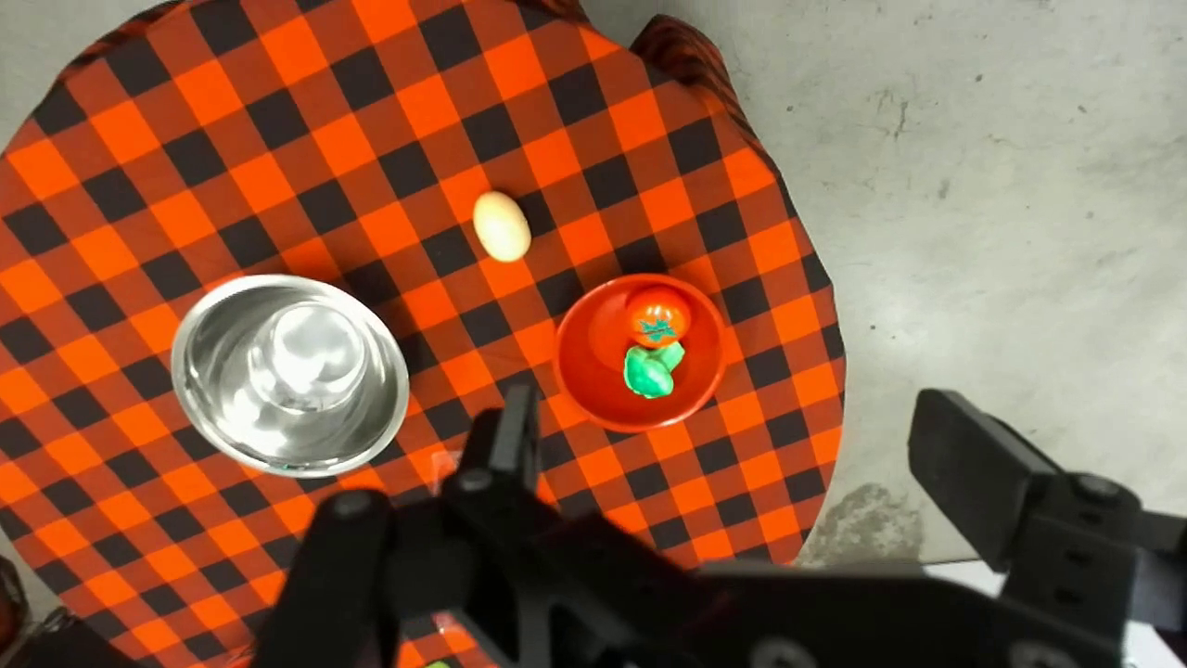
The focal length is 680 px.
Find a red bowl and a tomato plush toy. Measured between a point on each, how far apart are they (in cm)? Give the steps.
Red bowl: pixel (594, 394), depth ≈ 65.6 cm
Tomato plush toy: pixel (659, 315), depth ≈ 62.8 cm
Difference across the image ≈ 9.6 cm
Depth difference = 65.6 − 62.8 = 2.8 cm
Straight-line distance = √(difference across the image² + depth difference²) = √(9.6² + 2.8²) = 10.0 cm
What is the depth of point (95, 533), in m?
0.737
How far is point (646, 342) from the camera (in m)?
0.641
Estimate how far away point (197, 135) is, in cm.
57.3
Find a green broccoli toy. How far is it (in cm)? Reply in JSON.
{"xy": [648, 372], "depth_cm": 63.6}
